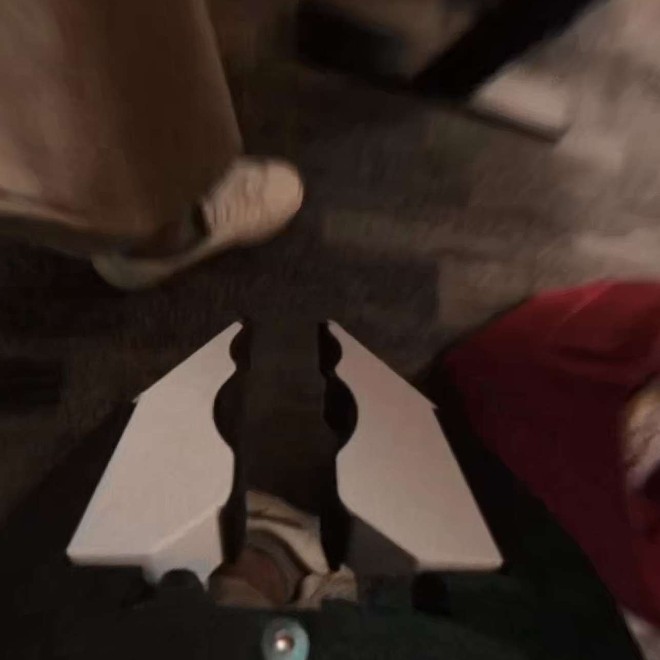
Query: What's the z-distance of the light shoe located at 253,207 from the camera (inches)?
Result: About 19.9 in.
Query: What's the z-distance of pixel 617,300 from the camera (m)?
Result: About 0.631 m.
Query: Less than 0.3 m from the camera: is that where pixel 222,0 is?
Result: No.
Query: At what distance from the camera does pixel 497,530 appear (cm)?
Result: About 6.8 cm.
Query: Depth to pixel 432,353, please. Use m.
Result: About 0.710 m.
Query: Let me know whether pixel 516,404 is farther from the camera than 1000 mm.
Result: No.
